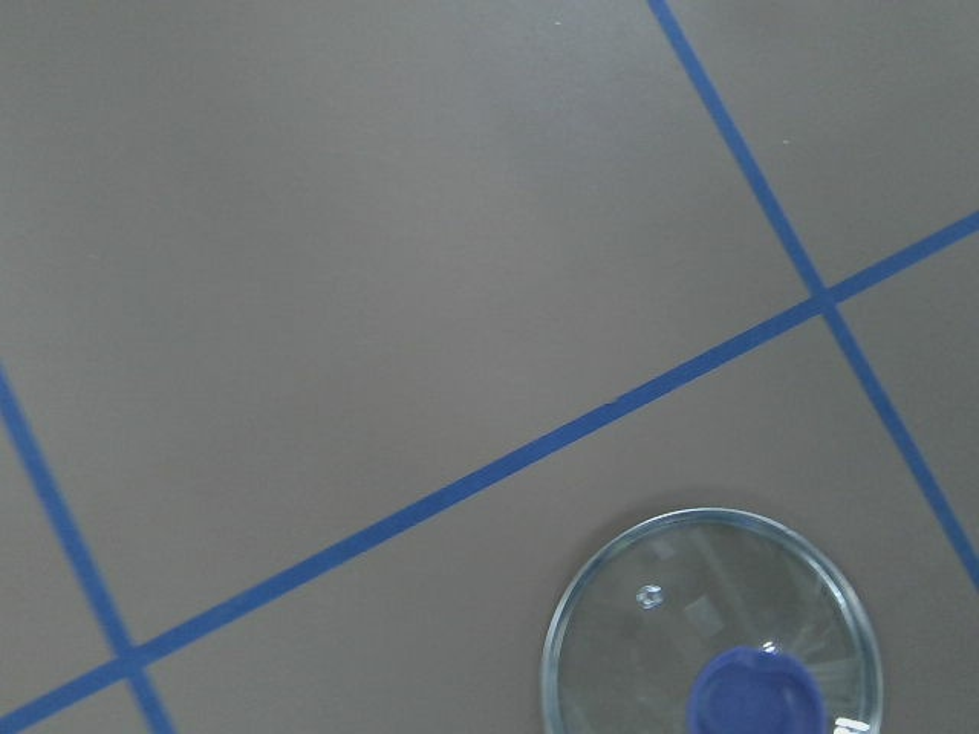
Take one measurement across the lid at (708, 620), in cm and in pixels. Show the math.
Real size ≈ 16.8 cm
Opposite edges: (552, 620), (868, 620)
Size in the image = 868 - 552 = 316 px
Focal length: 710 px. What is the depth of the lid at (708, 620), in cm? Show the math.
Depth = focal length * real size / size in the image = 710 * 16.8 / 316 = 37.7 cm
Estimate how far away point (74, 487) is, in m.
0.346
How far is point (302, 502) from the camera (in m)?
0.355
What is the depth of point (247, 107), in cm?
37.7
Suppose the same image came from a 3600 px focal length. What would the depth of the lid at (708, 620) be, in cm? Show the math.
Depth = focal length * real size / size in the image = 3600 * 16.8 / 316 = 191.4 cm
